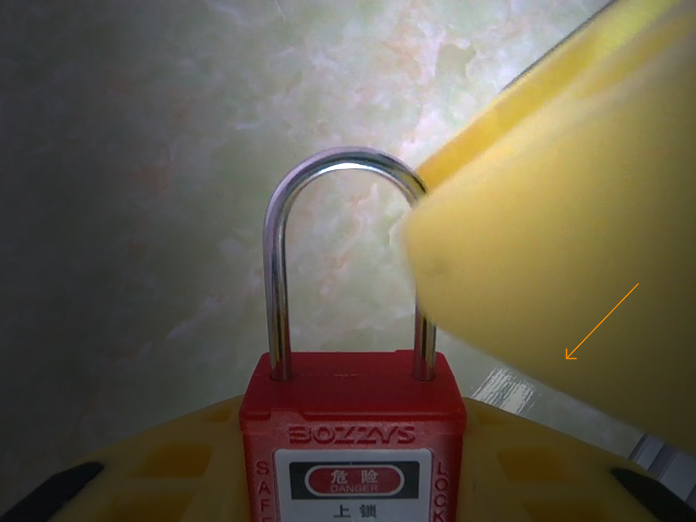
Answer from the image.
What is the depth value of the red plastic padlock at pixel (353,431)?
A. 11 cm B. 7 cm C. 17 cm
B. 7 cm

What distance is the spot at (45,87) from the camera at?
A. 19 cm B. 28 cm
B. 28 cm

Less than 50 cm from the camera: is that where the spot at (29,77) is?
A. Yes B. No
A. Yes

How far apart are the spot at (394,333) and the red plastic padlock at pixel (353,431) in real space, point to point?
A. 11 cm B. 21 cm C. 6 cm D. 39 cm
B. 21 cm

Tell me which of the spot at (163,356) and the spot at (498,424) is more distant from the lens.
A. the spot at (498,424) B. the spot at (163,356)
B. the spot at (163,356)

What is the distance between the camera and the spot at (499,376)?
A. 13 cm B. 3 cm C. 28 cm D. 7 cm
C. 28 cm

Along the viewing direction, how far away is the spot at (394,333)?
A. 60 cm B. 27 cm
B. 27 cm

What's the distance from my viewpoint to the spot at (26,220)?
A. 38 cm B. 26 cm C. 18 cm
B. 26 cm

